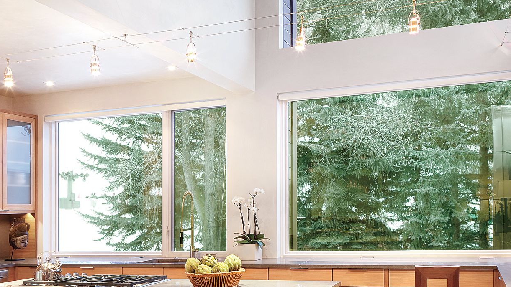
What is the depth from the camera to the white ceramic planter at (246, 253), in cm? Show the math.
Edge pixels: (229, 251), (263, 251)
True size across the view: about 30.1 cm
Size in pixels = 263 - 229 = 34 px
Focal length: about 640 px
Depth = focal length * true size / size in pixels = 640 * 30.1 / 34 = 566.6 cm
